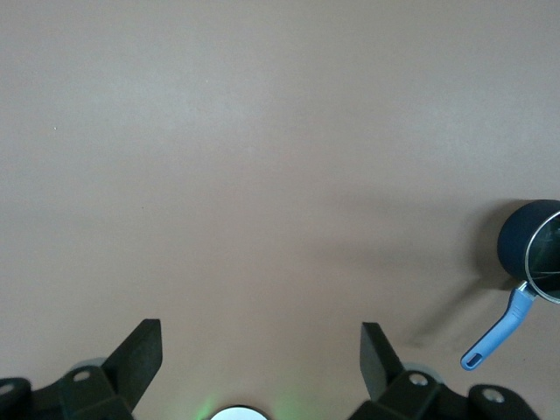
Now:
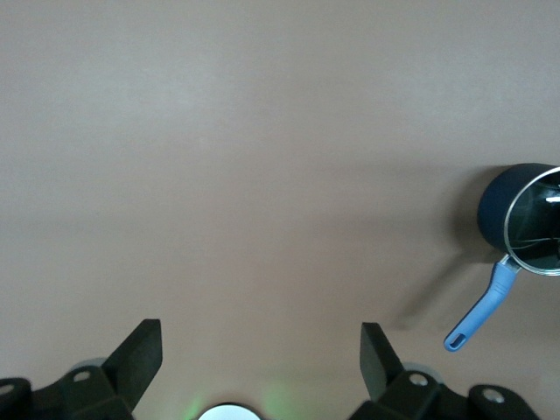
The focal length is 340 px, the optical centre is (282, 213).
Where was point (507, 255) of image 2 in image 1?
[526, 282]
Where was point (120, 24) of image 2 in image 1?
[189, 38]
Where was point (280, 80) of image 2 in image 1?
[328, 101]
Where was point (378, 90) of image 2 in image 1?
[416, 120]
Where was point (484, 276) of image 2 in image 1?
[502, 302]
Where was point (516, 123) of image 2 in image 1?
[539, 162]
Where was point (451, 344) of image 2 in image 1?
[468, 363]
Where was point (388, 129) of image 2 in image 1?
[421, 155]
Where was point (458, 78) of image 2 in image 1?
[489, 116]
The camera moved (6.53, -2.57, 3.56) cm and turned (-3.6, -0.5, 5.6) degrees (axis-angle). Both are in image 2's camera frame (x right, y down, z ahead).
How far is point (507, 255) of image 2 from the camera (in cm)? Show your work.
Same point in image 1: (526, 282)
Lens distortion: small
With the camera's turn undone = (526, 282) rotated by (3.6, 0.5, -5.6) degrees = (533, 236)
Disparity in x = 533 − 507 = 26 px
Pixels from centre = 533 − 282 = 251 px
Depth = (focal length × move right − pixels from centre × move ahead) / disparity = (340 × 6.53 − 251 × 3.56) / 26 = (2220.2 − 893.56) / 26 = 1326.64 / 26 = 51.0 cm
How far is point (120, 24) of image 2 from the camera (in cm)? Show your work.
Same point in image 1: (189, 38)
Lens distortion: small
With the camera's turn undone = (189, 38) rotated by (3.6, 0.5, -5.6) degrees = (171, 21)
Disparity in x = 171 − 120 = 51 px
Pixels from centre = 171 − 282 = -111 px
Depth = (focal length × move right − pixels from centre × move ahead) / disparity = (340 × 6.53 − (-111) × 3.56) / 51 = (2220.2 − (-395.16)) / 51 = 2615.36 / 51 = 51.3 cm
